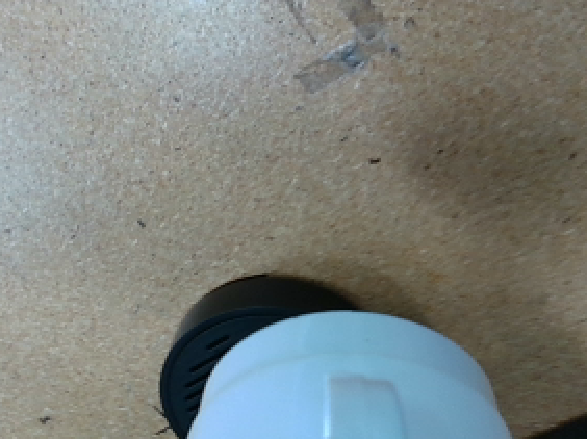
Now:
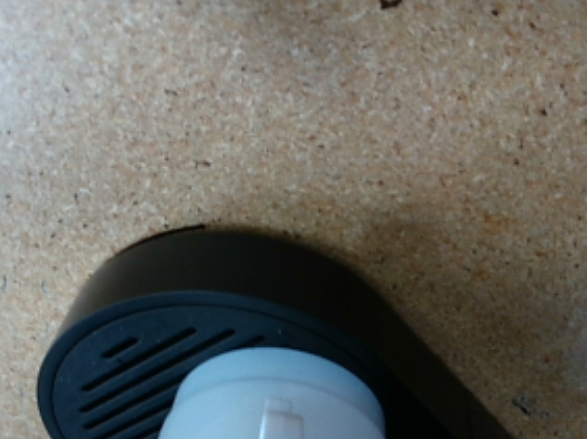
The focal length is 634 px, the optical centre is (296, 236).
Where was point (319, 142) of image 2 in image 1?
[335, 228]
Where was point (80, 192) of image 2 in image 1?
[196, 253]
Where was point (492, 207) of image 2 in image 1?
[431, 267]
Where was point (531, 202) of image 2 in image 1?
[453, 266]
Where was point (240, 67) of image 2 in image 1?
[295, 188]
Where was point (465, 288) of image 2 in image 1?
[419, 317]
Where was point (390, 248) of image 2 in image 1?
[374, 291]
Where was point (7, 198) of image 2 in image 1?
[152, 256]
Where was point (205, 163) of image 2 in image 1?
[270, 238]
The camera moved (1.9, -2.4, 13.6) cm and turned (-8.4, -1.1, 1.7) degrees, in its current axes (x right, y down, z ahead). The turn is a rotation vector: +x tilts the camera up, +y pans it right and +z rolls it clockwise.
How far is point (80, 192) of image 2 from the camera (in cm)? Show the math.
Same point in image 1: (196, 253)
Lens distortion: small
Without the rotation = (196, 253) rotated by (8.4, 1.1, -1.7) degrees = (207, 163)
Disparity in x = 207 - 80 = 127 px
Pixels from centre = 207 - 296 = -89 px
Depth = (focal length × move right - pixels from centre × move ahead) / disparity = (634 × 1.9 - (-89) × 13.6) / 127 = (1204.6 - (-1210.4)) / 127 = 2415 / 127 = 19.0 cm
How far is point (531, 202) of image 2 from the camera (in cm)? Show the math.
Same point in image 1: (453, 266)
Lens distortion: small
Without the rotation = (453, 266) rotated by (8.4, 1.1, -1.7) degrees = (466, 168)
Disparity in x = 466 - 531 = -65 px
Pixels from centre = 466 - 296 = 170 px
Depth = (focal length × move right - pixels from centre × move ahead) / disparity = (634 × 1.9 - 170 × 13.6) / (-65) = (1204.6 - 2312) / (-65) = -1107.4 / (-65) = 17.0 cm
